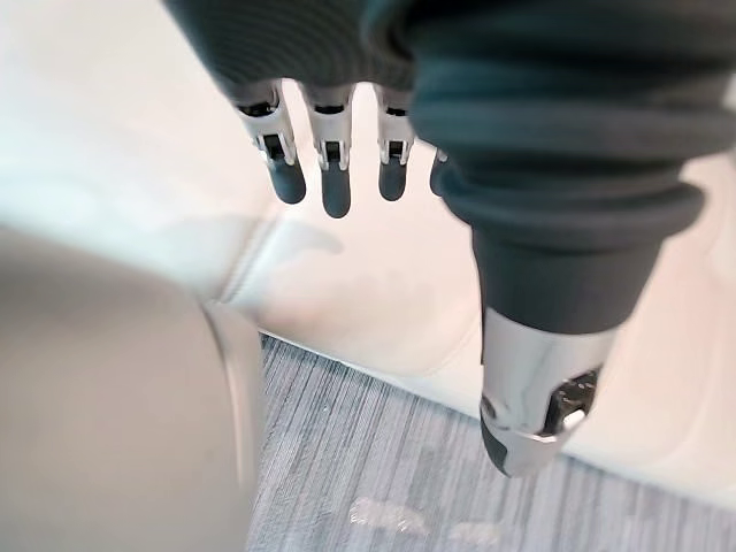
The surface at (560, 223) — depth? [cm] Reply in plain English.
Looking through the camera, the surface at (560, 223) is about 5.0 cm away.

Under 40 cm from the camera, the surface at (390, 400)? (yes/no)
No.

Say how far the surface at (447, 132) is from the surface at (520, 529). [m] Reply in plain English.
The 3D distance between the surface at (447, 132) and the surface at (520, 529) comes to 0.907 m.

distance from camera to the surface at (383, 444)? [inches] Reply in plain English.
The range from the camera to the surface at (383, 444) is 24.4 in.

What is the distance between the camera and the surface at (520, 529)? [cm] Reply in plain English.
The surface at (520, 529) sits 72.7 cm from the camera.

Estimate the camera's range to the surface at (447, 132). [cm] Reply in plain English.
The estimated depth of the surface at (447, 132) from the camera is 5.3 cm.

